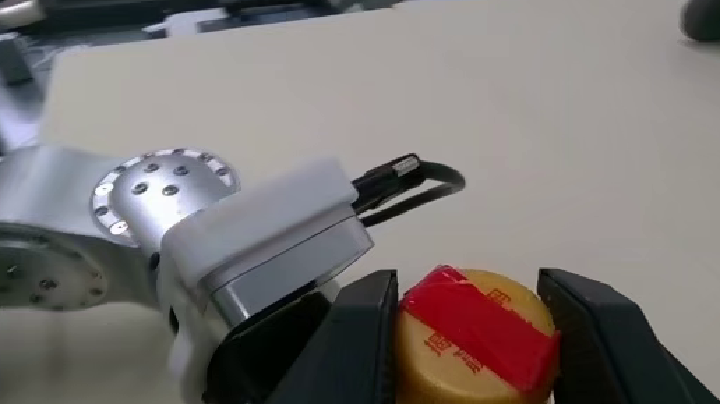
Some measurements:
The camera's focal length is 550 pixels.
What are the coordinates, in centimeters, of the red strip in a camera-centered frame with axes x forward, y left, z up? [8.5, -1.2, -1.5]
